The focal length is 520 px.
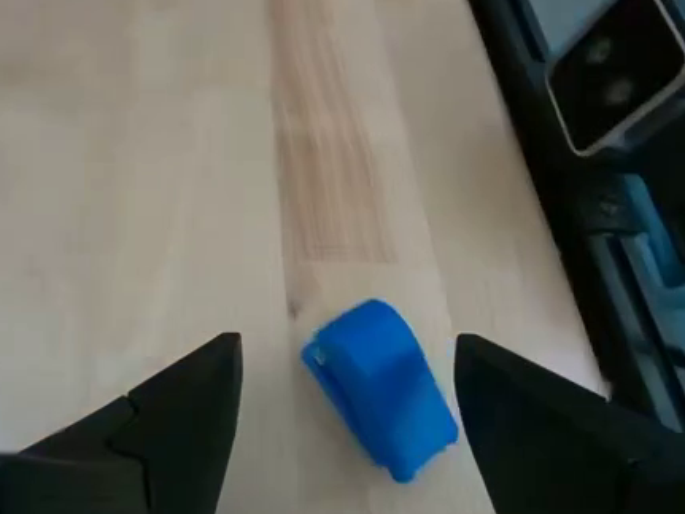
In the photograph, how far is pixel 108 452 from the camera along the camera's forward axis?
0.184ft

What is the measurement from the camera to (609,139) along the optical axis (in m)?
0.178

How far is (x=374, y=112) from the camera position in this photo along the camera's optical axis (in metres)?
0.195

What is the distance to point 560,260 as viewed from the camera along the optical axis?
0.617ft

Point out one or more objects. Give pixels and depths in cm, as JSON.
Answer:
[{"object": "stapler", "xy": [379, 392], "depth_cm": 11.9}]

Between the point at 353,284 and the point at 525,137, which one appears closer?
the point at 353,284

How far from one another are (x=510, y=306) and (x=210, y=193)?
10.2 cm

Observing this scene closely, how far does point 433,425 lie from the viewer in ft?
0.401

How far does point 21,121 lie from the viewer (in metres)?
0.146

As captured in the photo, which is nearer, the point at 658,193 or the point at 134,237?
the point at 134,237

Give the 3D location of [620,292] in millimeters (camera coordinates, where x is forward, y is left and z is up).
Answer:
(182, -94, -12)

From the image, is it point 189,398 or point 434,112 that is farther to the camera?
point 434,112

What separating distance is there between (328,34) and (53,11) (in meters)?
0.102

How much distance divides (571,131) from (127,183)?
155 millimetres

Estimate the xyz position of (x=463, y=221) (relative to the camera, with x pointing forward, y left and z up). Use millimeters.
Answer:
(182, -41, 12)

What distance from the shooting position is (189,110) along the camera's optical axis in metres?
0.168

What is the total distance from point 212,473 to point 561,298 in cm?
13.7

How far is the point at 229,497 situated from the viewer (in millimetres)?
115
